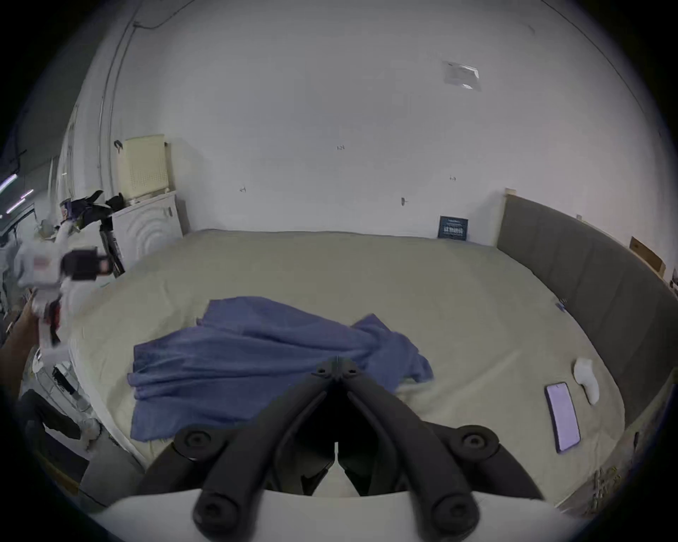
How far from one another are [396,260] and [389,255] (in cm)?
5.4

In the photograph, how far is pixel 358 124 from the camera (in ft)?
2.78

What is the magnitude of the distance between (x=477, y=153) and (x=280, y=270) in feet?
3.71

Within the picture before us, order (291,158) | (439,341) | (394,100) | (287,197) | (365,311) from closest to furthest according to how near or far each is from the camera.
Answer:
(439,341) < (365,311) < (394,100) < (291,158) < (287,197)

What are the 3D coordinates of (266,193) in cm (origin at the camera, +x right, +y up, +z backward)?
(-44.4, 47.1, -111.0)

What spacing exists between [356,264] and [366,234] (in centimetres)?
43.5

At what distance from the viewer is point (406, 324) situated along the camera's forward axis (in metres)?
0.44

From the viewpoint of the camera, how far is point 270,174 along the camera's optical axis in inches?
41.37

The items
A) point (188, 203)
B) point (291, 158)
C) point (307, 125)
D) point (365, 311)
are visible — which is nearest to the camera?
point (365, 311)

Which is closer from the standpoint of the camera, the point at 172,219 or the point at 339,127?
the point at 339,127

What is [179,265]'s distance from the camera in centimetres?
73.0

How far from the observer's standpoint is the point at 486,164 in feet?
2.60

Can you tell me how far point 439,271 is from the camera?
660 millimetres

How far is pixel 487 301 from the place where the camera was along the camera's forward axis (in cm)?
48.1

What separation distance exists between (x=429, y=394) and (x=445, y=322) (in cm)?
20.4

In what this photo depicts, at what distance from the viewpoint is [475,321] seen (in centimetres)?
42.2

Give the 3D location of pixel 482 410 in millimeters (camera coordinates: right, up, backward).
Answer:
(248, -239, -231)

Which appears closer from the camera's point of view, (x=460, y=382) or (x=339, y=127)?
(x=460, y=382)

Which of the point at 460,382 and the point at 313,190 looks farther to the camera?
the point at 313,190

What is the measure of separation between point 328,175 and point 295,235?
378mm

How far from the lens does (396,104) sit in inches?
29.88

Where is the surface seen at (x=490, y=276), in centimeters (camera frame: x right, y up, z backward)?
(55.4, -2.0, -60.0)

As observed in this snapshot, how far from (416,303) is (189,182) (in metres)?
1.68
